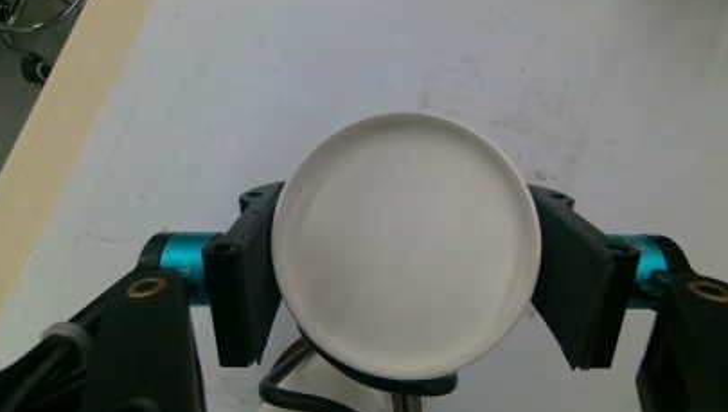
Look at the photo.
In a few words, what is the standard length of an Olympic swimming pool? 50 metres
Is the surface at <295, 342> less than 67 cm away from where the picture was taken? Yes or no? Yes.
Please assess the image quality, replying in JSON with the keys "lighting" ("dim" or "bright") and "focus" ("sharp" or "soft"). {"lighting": "dim", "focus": "soft"}
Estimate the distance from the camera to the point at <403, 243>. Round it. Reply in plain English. Estimated at 9 cm.
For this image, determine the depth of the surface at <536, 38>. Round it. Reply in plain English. 30 cm or so.
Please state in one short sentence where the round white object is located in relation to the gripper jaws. The round white object is between the two black gripper jaws.
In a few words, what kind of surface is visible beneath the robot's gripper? A pale tabletop with smudges
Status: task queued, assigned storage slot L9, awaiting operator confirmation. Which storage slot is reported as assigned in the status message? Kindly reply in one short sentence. The assigned storage slot is L9.
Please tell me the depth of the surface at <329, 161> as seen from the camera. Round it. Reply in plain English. Somewhere near 9 cm.
